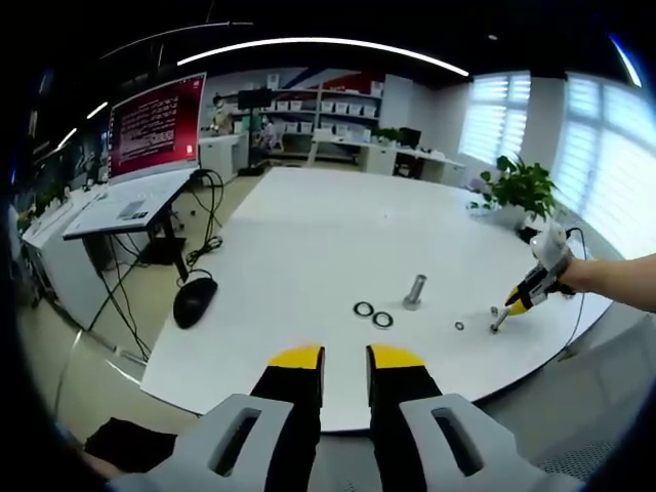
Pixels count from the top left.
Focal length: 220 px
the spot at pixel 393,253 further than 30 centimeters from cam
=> Yes.
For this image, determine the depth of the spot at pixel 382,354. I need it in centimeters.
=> 9.5 centimeters.
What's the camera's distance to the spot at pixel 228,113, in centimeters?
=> 360.8 centimeters.
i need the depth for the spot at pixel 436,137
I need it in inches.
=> 166.7 inches.
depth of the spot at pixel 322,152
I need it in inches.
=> 182.7 inches.
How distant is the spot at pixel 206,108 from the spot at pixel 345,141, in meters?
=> 4.394 meters.
